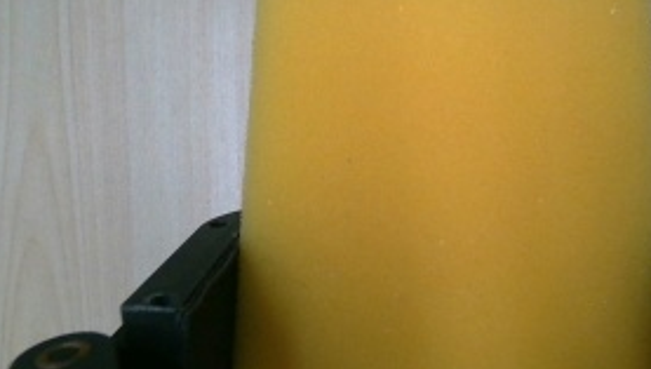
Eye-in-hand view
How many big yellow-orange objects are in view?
There is one big yellow-orange object.

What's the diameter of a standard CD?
120 mm, or 12 cm.

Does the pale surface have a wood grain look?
Yes, it does.

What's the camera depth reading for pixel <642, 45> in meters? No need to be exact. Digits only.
0.08

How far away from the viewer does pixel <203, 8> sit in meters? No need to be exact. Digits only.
0.20

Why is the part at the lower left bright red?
It isn't red, the part at the lower left is black.

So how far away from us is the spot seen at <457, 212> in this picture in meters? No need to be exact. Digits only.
0.08

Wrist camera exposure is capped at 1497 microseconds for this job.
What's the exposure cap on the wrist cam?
The exposure cap is 1497 microseconds.

